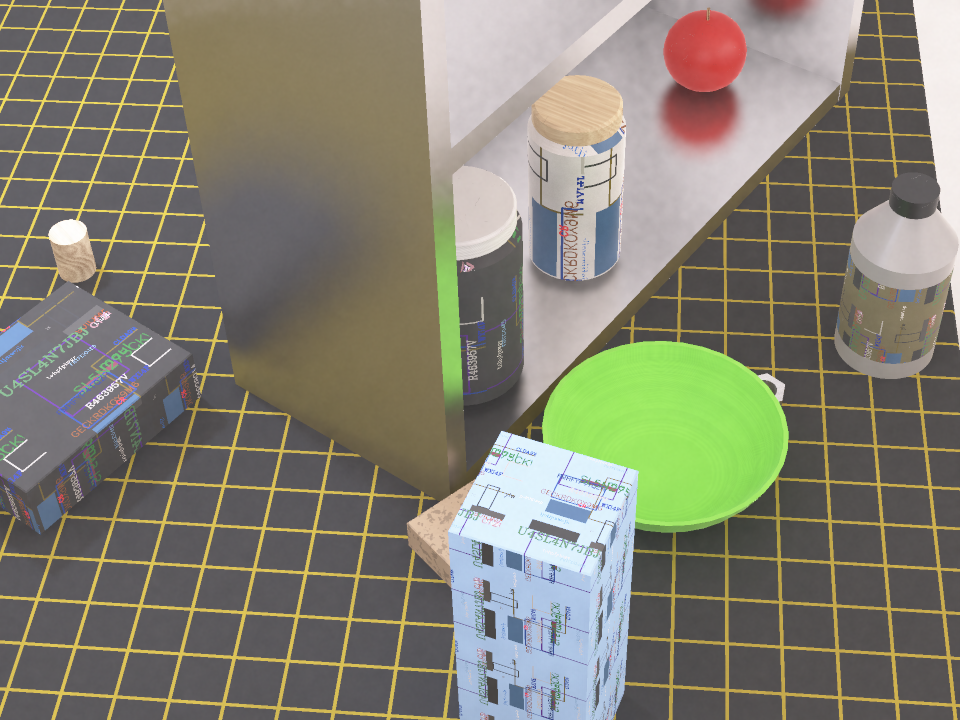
the box @ (542,584) depth estimate	82.5 cm
3D distance between the cylinder @ (72,251) and the jar @ (576,178)	36.7 cm
distance camera to the cylinder @ (72,251)	122.1 cm
the jar @ (576,178) depth (from camera)	112.9 cm
estimated 3D distance, the point at (685,164) to the box @ (542,584)	54.3 cm
